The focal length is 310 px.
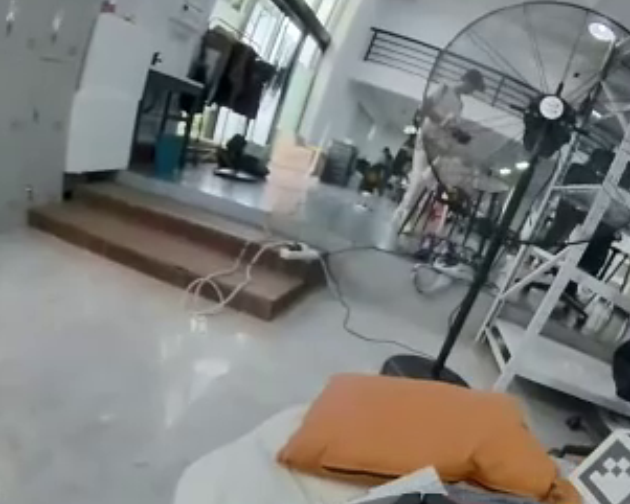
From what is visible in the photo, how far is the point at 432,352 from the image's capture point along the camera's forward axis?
1.456 m

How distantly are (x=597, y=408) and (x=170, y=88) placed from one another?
406.6 centimetres

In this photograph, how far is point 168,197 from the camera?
2288 millimetres

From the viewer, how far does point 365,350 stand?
1.342 metres

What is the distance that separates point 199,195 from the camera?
88.38 inches

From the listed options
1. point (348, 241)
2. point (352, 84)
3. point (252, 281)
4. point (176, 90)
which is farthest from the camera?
point (352, 84)

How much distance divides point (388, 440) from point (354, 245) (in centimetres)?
149.5

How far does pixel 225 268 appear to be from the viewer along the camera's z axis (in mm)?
1588

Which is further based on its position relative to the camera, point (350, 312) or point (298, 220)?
point (298, 220)

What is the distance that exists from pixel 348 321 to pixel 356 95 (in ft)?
21.648

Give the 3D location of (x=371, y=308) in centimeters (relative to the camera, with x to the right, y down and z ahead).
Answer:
(32.0, 32.5, 182.5)

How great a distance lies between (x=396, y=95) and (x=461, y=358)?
21.631ft

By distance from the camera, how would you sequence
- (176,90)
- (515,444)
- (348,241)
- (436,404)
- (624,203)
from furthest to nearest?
1. (176,90)
2. (348,241)
3. (624,203)
4. (436,404)
5. (515,444)

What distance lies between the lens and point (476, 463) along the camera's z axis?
1.297ft

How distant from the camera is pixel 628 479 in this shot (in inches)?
4.73

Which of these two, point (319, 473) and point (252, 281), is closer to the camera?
point (319, 473)

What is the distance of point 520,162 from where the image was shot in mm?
881

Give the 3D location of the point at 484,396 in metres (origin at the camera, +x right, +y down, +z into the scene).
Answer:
(0.389, 0.335, 0.615)

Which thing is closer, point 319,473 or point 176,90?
point 319,473

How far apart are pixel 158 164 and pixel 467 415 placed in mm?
2938

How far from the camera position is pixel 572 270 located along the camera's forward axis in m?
1.009

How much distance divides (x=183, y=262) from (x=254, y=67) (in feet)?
8.333

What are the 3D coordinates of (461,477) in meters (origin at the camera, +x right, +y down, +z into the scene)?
(0.221, 0.367, 0.389)
